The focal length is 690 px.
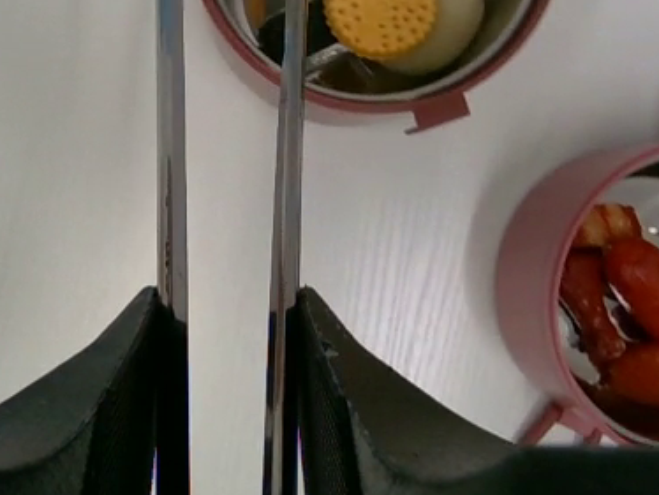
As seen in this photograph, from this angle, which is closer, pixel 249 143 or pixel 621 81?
pixel 249 143

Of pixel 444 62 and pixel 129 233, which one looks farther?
pixel 129 233

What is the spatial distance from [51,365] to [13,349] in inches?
0.84

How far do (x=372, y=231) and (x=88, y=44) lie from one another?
6.80 inches

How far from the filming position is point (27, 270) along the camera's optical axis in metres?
0.34

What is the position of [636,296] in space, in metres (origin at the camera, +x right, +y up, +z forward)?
(0.142, -0.022, 0.342)

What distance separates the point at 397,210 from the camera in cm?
35.9

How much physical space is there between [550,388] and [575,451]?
329mm

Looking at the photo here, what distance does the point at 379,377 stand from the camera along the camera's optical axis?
9.9 cm

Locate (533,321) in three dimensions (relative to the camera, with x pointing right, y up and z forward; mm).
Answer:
(89, -32, 322)

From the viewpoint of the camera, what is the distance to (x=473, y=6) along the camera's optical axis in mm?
304

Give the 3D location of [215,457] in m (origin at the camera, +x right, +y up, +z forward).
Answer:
(-0.059, -0.107, 0.357)

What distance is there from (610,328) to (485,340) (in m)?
0.06

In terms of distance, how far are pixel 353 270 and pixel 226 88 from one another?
0.11 meters

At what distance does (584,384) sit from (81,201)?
10.77 inches

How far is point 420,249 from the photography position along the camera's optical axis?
1.190 ft

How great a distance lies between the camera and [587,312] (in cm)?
35.6

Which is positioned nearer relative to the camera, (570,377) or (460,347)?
(570,377)

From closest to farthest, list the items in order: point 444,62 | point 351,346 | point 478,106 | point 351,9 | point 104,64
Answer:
point 351,346, point 351,9, point 444,62, point 104,64, point 478,106

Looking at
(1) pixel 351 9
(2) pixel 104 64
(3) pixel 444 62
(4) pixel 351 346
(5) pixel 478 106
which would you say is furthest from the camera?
(5) pixel 478 106

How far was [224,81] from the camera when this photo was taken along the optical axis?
0.34 metres

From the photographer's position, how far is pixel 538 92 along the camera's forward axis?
1.197 feet

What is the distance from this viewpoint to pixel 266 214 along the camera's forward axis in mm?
350
